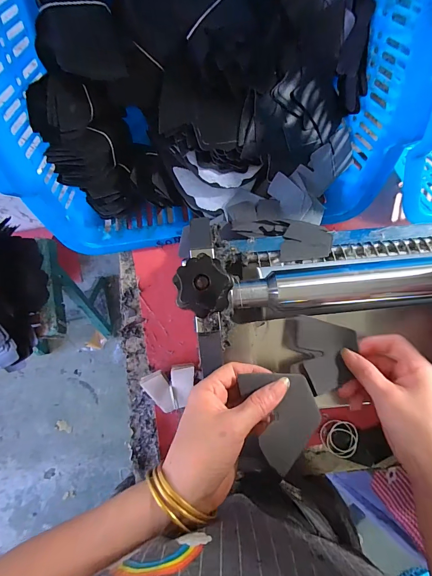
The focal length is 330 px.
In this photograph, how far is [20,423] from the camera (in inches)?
48.39

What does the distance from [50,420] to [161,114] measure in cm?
118.6

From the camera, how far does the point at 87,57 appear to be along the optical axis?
406 mm

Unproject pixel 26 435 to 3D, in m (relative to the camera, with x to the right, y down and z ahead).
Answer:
(-0.699, 0.547, 1.219)

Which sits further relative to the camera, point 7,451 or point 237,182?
point 7,451

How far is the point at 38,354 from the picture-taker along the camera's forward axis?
4.020ft

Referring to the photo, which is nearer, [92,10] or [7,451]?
[92,10]

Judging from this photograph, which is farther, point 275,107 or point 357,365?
point 275,107

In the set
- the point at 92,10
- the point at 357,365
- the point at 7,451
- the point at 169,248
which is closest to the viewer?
the point at 357,365

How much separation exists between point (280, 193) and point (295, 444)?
37.1cm

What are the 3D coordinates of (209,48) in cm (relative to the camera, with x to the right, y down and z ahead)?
(-0.8, -29.0, 40.0)

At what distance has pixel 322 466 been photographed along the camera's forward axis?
523mm

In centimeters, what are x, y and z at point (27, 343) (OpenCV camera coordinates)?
(-43.5, 12.7, 76.2)

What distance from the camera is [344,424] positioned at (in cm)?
52.9

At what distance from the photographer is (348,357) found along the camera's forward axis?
322 millimetres

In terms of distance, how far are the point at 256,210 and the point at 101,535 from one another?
43.8 cm

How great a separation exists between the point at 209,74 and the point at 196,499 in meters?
0.458

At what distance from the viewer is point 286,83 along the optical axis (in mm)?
464

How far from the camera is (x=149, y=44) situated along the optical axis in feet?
1.363

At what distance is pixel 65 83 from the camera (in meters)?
0.413

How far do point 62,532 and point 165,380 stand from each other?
9.90 inches

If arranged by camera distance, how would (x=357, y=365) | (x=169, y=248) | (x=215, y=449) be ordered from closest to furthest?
(x=215, y=449), (x=357, y=365), (x=169, y=248)

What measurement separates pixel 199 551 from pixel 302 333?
20.3 cm
